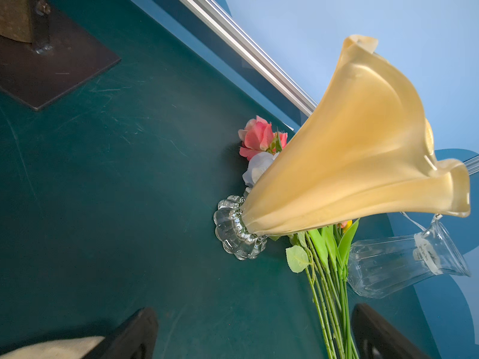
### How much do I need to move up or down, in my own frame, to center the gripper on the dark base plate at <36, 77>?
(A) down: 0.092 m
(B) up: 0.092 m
(B)

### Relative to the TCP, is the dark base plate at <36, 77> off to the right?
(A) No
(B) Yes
(A)

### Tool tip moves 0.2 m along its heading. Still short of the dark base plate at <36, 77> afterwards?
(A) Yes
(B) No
(B)

